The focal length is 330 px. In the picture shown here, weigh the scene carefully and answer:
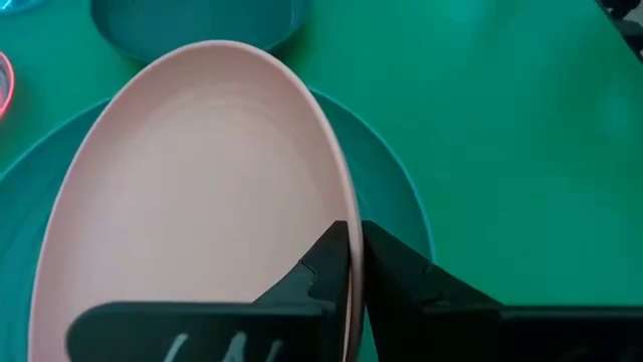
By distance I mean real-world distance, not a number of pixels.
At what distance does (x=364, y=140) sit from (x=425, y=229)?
0.211ft

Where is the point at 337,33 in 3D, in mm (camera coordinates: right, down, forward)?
(12, -141, 304)

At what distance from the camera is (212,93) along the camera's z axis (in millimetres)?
156

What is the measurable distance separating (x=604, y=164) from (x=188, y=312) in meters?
0.323

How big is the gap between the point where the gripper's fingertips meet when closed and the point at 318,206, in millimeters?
24

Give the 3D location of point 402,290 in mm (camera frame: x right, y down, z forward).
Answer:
(16, 21, 65)

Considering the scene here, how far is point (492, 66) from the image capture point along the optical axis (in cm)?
29.5

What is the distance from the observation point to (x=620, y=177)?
0.249 metres

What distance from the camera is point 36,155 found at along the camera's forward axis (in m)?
0.189

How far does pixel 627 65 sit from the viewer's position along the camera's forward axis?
0.997ft

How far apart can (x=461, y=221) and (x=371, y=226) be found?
149 mm

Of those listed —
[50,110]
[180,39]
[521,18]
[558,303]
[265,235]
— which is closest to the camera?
[265,235]

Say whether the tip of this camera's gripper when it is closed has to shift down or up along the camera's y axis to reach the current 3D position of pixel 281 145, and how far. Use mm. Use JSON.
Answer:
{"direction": "up", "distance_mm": 36}

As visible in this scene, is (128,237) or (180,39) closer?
(128,237)

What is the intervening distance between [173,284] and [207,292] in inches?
0.87

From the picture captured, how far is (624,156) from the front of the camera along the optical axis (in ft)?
0.846

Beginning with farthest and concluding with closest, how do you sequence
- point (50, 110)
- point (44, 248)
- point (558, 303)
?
point (50, 110)
point (558, 303)
point (44, 248)

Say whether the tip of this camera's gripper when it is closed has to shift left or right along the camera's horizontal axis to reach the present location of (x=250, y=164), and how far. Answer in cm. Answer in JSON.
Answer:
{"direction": "left", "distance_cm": 4.4}

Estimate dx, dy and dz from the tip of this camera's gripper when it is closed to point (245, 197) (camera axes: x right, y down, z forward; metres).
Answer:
(-0.046, -0.013, 0.041)

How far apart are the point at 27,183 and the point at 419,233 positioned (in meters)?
0.225

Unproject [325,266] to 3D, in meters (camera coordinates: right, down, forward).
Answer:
(0.000, 0.018, 0.072)

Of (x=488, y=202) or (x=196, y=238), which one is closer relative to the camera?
(x=196, y=238)

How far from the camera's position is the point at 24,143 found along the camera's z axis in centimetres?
23.6

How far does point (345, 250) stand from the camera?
8.2 cm

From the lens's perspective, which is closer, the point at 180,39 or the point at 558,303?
the point at 558,303

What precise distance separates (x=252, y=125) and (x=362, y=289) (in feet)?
0.303

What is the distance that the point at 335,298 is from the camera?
59 mm
